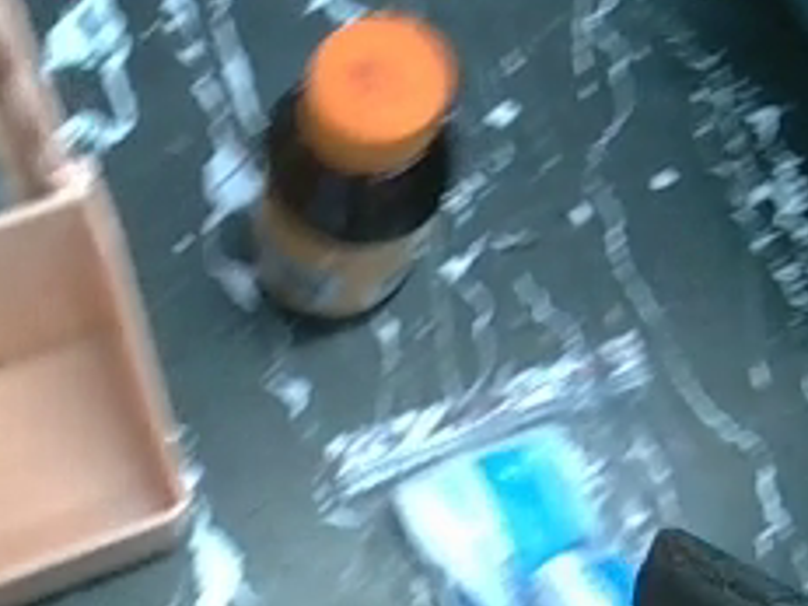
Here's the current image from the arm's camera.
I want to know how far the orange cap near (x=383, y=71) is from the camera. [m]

I'd estimate 0.283 meters.

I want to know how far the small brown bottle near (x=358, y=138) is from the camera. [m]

I'd estimate 0.280 meters.

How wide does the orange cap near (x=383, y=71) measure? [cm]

Maybe 3.1 centimeters.

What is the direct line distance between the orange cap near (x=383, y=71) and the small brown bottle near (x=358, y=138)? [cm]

Close to 1.5 centimeters.

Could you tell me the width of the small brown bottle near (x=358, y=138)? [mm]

It measures about 40 millimeters.

